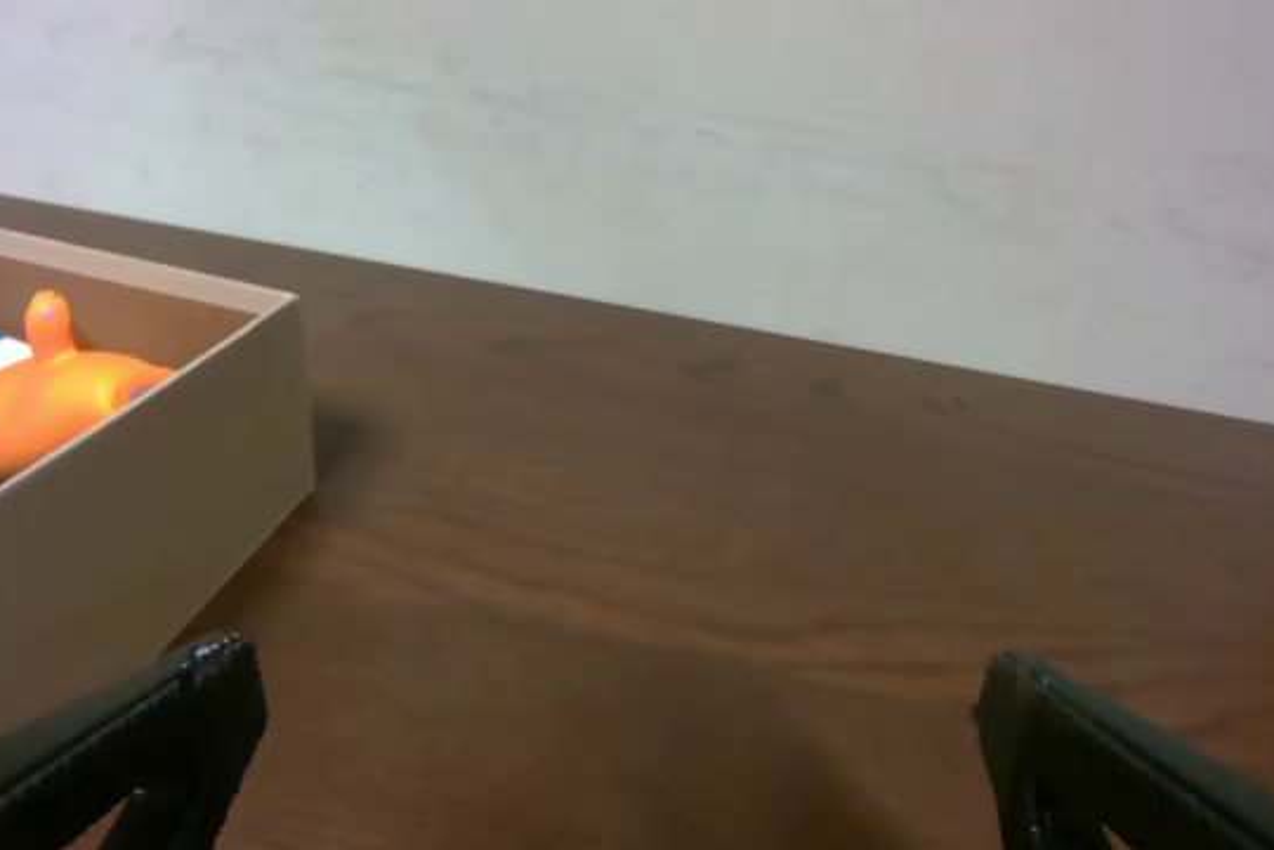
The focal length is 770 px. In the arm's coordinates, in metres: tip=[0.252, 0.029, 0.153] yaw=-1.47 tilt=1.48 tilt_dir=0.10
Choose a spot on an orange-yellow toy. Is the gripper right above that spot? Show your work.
Orange-yellow toy: at (41, 400)
Spot straight below the gripper: below the picture
Gap right in the picture ~ -0.199 m
Gap up in the picture ~ 0.169 m
Picture right, in the arm's axes = (cos(yaw), sin(yaw)) = (cos(-1.47), sin(-1.47)) = (0.101, -0.995)
Picture up, in the arm's axes = (-sin(yaw), cos(yaw)) = (0.995, 0.101)
Move = gap right * picture right + gap up * picture up = -0.199 * (0.101, -0.995) + 0.169 * (0.995, 0.101) = (0.148, 0.215) m
Target = tip + move = (0.252, 0.029) + (0.148, 0.215) = (0.400, 0.244) m
Distance to move = sqrt(0.148**2 + 0.215**2) = 0.261 m
Lined up (within 0.02 m)? 0.261 >= 0.02, so no
